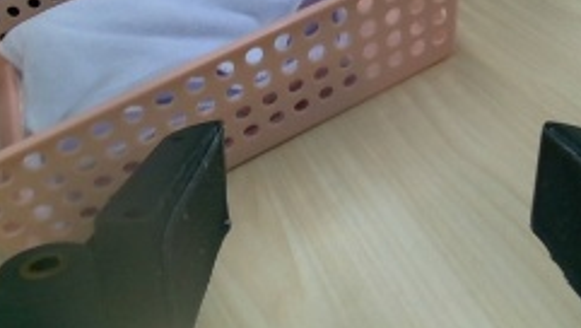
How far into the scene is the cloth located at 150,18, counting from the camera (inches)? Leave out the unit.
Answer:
13.1
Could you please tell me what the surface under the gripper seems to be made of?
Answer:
It seems to be made of light wood or a wood-look material.
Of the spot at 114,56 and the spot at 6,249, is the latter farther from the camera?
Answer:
No
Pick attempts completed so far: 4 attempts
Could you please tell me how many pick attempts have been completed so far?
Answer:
4 attempts
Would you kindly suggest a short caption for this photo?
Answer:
Gripper beside a holed basket
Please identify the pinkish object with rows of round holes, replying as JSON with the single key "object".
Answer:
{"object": "basket"}
